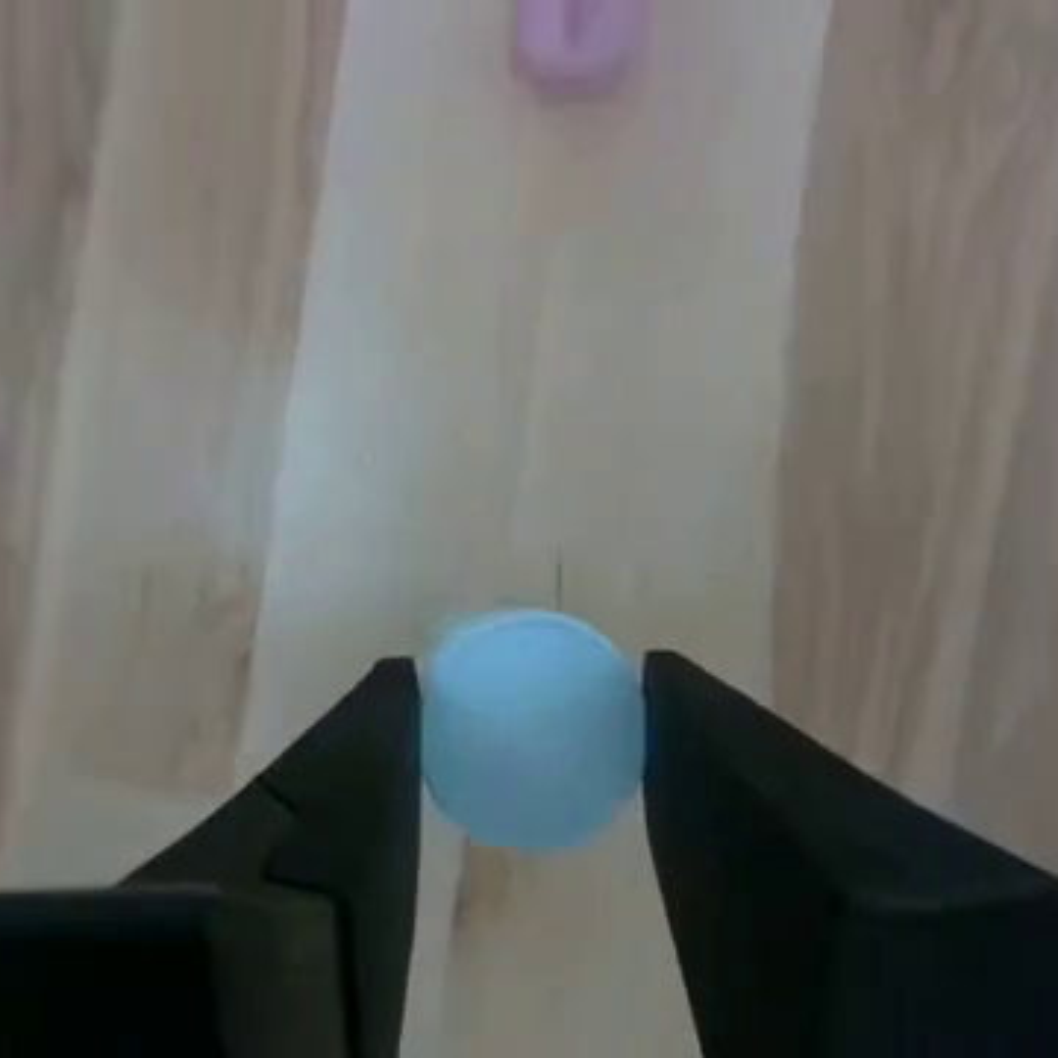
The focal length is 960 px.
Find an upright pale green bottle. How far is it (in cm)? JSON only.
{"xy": [527, 724], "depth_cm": 10.3}
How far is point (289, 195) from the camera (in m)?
0.179
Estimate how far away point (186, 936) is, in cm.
3.5
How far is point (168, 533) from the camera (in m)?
0.179
